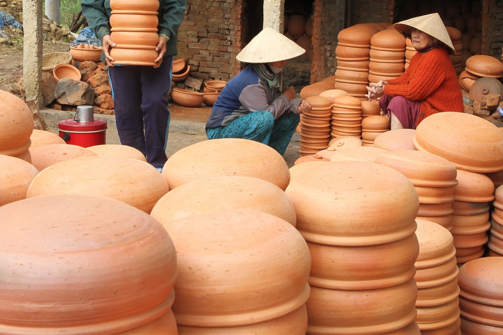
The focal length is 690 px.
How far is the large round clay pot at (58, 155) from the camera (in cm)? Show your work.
Opposite edges: (32, 164), (88, 149)
True size ≈ 30.6 cm
Size in the image = √((88 - 32)² + (164 - 149)²) = 58 px
Depth = focal length × true size / size in the image = 690 × 30.6 / 58 = 364.0 cm
